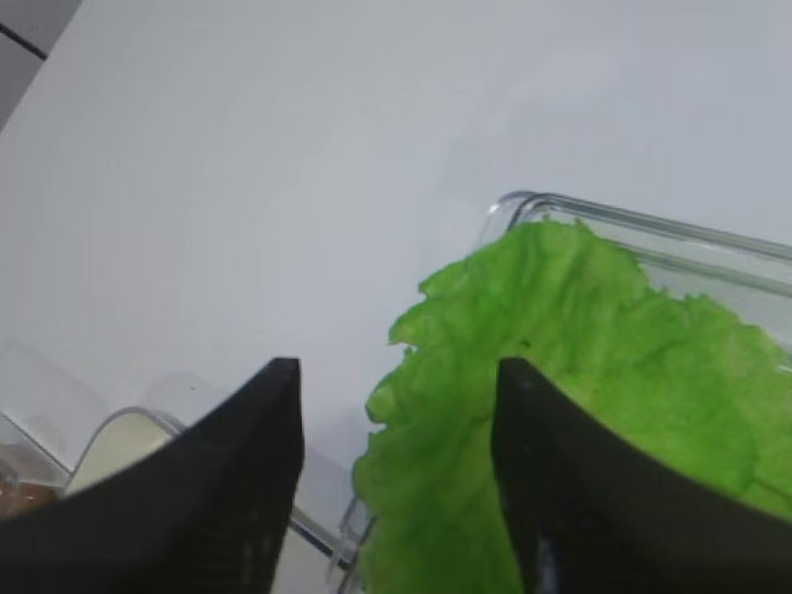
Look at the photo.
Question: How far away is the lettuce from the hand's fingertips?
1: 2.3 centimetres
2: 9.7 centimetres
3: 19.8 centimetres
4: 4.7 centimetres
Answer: 2

